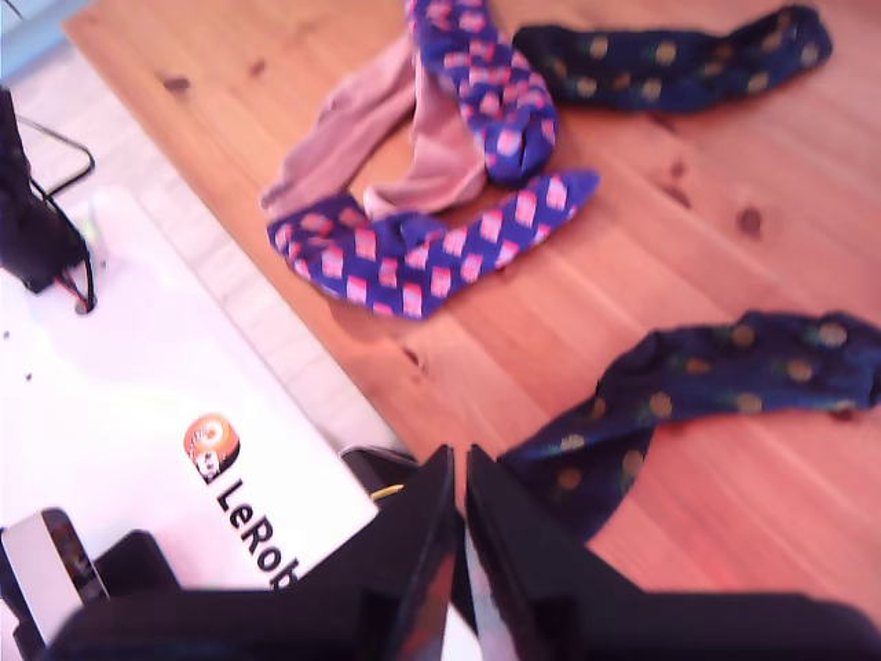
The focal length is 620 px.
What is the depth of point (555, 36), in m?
0.539
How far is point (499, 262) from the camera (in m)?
0.463
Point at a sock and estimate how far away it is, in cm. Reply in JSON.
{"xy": [662, 69], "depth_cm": 50.0}
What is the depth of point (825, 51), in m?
0.493
